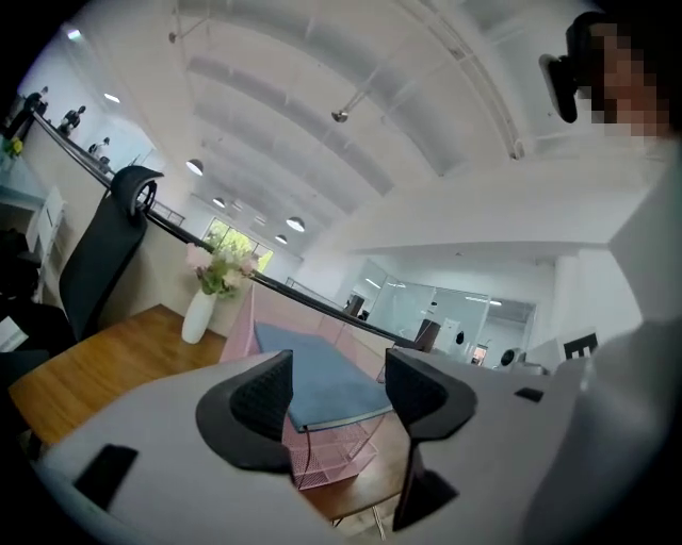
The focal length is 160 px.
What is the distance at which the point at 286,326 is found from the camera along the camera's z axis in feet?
1.35

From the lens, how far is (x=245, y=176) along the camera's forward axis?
13.646ft

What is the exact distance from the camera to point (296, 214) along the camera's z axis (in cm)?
536.7

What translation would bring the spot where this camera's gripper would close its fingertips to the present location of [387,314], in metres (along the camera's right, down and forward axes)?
(1.229, 1.131, 4.135)

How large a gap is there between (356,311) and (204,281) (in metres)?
2.34

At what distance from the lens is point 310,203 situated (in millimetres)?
4761

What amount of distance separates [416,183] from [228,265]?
3403mm

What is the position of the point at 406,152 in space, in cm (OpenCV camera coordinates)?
(107.1, -198.6, 221.9)

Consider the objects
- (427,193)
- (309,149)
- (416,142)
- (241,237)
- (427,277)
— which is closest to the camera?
(416,142)

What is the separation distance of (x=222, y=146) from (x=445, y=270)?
6770 mm

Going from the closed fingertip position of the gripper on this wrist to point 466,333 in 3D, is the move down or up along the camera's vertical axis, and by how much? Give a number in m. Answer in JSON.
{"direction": "down", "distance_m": 1.131}

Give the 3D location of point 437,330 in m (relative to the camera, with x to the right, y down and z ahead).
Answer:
(0.953, 0.593, 1.423)

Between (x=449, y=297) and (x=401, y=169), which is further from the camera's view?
(x=449, y=297)

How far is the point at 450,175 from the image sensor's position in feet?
6.61

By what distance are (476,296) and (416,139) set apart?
9.908ft

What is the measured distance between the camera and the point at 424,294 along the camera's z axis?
3658 mm

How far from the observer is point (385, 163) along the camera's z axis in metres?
2.68

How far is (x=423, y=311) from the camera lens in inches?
136.28

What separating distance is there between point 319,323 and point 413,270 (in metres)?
4.14

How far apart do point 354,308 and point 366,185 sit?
8.996ft

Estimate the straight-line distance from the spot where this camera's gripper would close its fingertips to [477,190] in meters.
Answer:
2.45

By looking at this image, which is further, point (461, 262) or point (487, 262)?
point (461, 262)

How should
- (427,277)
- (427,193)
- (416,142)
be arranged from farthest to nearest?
(427,277) → (427,193) → (416,142)

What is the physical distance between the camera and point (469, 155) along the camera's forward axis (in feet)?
5.43

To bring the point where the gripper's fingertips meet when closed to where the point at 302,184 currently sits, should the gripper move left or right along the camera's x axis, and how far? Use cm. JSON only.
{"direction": "left", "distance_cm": 112.9}

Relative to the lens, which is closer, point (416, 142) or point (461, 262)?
point (416, 142)

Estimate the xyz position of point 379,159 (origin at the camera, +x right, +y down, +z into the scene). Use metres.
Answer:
(0.711, -2.131, 2.640)
